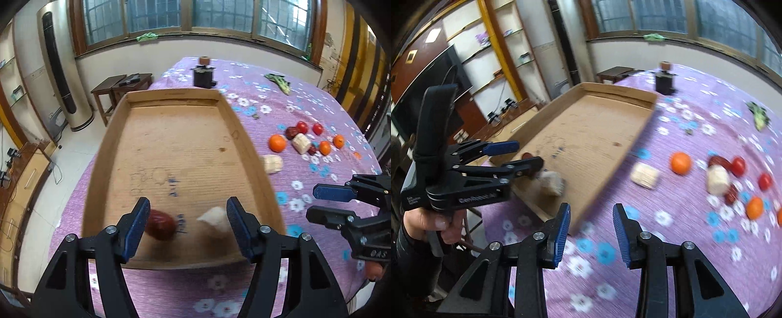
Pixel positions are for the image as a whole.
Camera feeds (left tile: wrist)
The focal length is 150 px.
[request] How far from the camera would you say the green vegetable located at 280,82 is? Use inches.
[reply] 17.4
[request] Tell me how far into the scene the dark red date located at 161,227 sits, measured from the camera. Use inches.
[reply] 5.1
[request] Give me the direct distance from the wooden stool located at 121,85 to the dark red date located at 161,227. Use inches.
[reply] 53.4
